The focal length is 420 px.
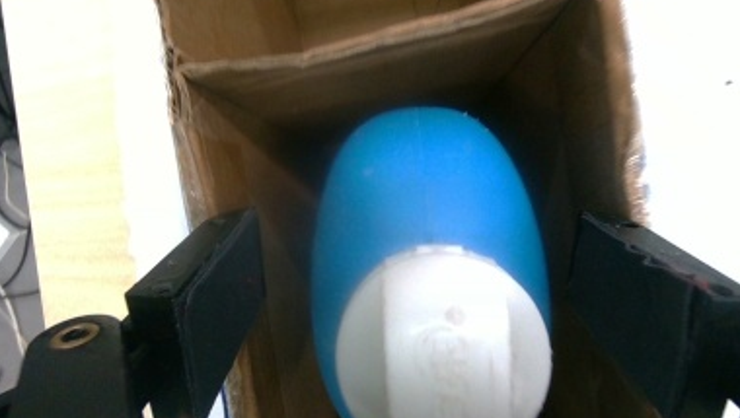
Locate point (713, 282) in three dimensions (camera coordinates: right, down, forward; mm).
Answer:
(50, 11, 60)

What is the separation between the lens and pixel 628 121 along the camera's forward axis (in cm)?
8.8

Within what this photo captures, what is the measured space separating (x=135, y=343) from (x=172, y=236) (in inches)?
9.09

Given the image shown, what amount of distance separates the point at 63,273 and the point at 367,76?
0.975 ft

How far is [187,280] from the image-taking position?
0.065m

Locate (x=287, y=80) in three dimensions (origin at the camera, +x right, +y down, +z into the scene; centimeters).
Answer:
(-2.1, -3.2, 10.5)

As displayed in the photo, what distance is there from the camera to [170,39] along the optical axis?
9.5cm

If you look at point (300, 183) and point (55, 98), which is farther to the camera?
point (55, 98)

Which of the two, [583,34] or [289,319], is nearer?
[583,34]

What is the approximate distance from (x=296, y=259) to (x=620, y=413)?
106mm

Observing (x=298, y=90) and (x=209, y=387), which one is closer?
(x=209, y=387)

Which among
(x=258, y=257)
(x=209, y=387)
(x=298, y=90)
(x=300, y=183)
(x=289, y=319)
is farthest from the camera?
(x=300, y=183)

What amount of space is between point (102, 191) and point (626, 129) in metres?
0.315

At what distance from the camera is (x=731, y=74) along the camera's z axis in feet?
0.780

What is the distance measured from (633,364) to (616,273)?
1.6cm

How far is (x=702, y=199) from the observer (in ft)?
0.787

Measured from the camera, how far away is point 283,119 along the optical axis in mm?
149

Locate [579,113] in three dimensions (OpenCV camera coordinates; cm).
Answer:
(5.2, -2.4, 10.4)

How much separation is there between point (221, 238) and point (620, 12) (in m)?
0.093

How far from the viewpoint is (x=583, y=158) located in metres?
0.106

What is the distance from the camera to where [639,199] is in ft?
0.270

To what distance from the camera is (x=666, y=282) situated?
0.210 ft

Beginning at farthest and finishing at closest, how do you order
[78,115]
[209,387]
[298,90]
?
[78,115]
[298,90]
[209,387]
